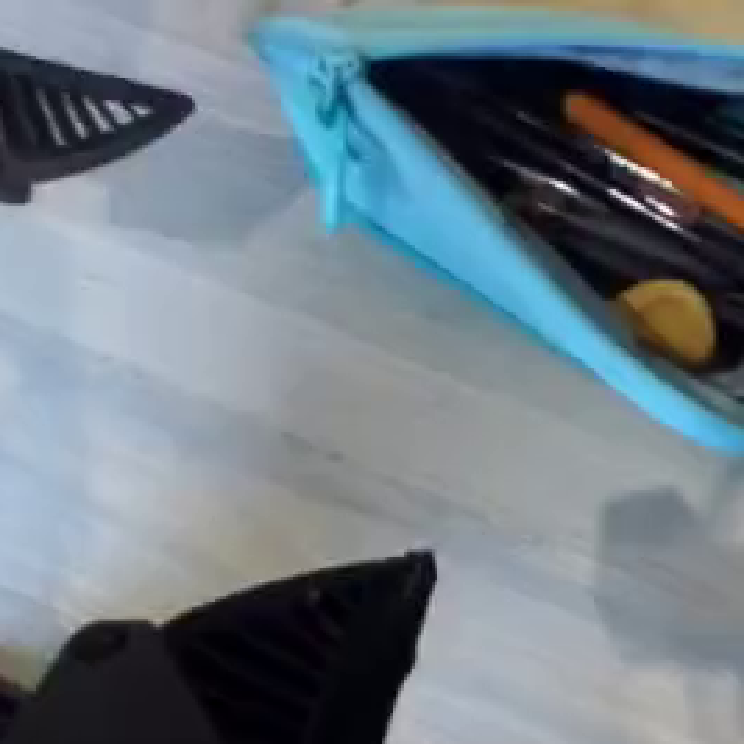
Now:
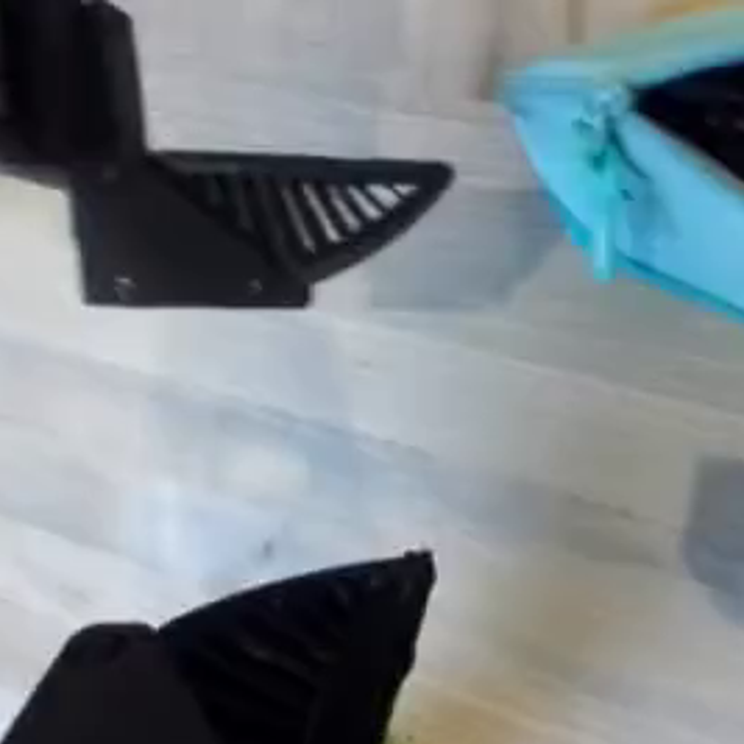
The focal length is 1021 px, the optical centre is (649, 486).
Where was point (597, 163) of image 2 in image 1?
[327, 119]
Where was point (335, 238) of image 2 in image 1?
[62, 143]
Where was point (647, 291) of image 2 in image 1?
[372, 248]
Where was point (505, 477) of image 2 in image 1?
[225, 409]
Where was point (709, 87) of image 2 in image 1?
[440, 73]
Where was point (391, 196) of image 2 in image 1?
[126, 114]
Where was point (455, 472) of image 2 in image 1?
[175, 397]
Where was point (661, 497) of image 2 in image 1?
[374, 446]
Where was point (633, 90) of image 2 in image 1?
[364, 60]
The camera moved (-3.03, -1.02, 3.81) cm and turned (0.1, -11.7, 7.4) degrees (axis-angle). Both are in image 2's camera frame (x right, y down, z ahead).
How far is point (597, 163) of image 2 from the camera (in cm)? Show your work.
Same point in image 1: (327, 119)
Lens distortion: small
With the camera's turn undone = (327, 119) rotated by (-0.1, 11.7, -7.4) degrees = (503, 167)
Shift in x = 503 - 597 = -94 px
Pixels from centre = 503 - 649 = -146 px
Depth = (focal length * move right - pixels from centre * move ahead) / shift = (1021 * (-3.03) - (-146) * 3.81) / (-94) = (-3093.63 - (-556.26)) / (-94) = -2537.37 / (-94) = 27.0 cm
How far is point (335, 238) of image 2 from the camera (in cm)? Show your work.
Same point in image 1: (62, 143)
Lens distortion: small
With the camera's turn undone = (62, 143) rotated by (-0.1, 11.7, -7.4) degrees = (279, 235)
Shift in x = 279 - 335 = -56 px
Pixels from centre = 279 - 649 = -370 px
Depth = (focal length * move right - pixels from centre * move ahead) / shift = (1021 * (-3.03) - (-370) * 3.81) / (-56) = (-3093.63 - (-1409.7)) / (-56) = -1683.93 / (-56) = 30.1 cm
